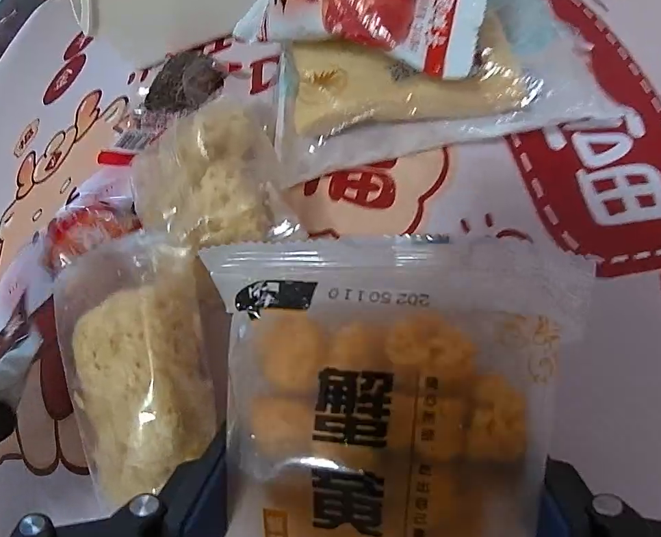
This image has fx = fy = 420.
The point at (368, 231) is how far from the camera?
Estimated at 0.165 m.
How long would a straight line from the point at (654, 504) to the point at (288, 361) be?
roughly 0.140 m
Compute the depth difference, the point at (280, 178) minus the point at (563, 505).
Depth difference is 0.105 m.
I'd like to know the distance between the point at (280, 178) and the point at (563, 505).
Straight line: 0.153 m.
As seen in the photo, which lies farther from the camera: the point at (654, 504) or the point at (204, 22)?
That's the point at (204, 22).
